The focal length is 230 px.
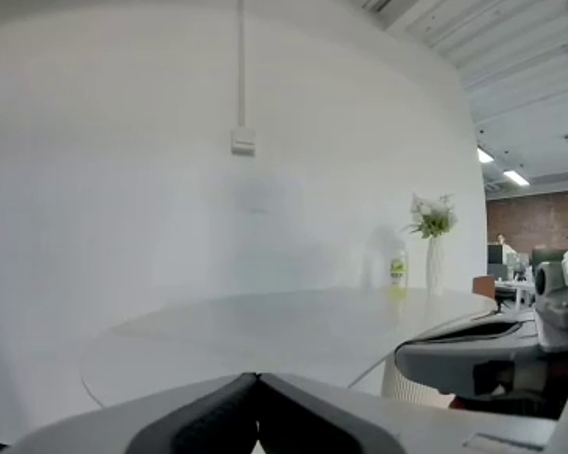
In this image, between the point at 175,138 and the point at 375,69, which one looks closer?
the point at 175,138

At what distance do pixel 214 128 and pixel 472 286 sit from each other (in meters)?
1.943

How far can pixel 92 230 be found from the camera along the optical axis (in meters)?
0.638

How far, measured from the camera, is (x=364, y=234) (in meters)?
1.079

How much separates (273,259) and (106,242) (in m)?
0.600

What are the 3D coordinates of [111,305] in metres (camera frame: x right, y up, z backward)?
(-0.574, -0.248, -0.632)

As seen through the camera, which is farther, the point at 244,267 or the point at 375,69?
the point at 375,69

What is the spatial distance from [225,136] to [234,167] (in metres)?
0.128

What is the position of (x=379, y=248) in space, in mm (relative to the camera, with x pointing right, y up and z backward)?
(465, -98, -1113)

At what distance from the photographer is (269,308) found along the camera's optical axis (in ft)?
2.239

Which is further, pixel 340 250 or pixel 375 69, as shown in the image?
pixel 375 69

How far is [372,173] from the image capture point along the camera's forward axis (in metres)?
1.137

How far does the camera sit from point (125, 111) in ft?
2.367

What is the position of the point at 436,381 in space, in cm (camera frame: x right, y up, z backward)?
(9.8, -9.1, -11.6)

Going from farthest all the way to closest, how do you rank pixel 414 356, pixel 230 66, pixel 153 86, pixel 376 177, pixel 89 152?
pixel 376 177 → pixel 230 66 → pixel 153 86 → pixel 89 152 → pixel 414 356

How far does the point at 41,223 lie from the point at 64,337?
0.407 metres

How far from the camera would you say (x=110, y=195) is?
67.4cm

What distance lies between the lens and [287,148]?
0.962 metres

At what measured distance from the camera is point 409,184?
4.109 ft

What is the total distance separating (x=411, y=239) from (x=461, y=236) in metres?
0.583

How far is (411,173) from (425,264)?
51.1 cm

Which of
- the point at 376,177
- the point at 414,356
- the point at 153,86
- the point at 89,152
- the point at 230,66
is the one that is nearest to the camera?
the point at 414,356

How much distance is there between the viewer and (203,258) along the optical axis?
780mm
